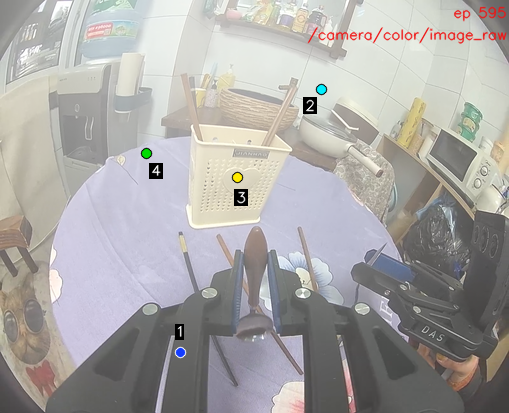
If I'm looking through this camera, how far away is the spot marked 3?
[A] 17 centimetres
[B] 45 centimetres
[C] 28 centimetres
[C]
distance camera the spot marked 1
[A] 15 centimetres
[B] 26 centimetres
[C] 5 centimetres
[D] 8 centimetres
[C]
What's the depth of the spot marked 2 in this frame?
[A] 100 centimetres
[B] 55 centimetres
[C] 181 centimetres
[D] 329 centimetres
[A]
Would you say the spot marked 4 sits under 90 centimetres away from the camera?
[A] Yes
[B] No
[A]
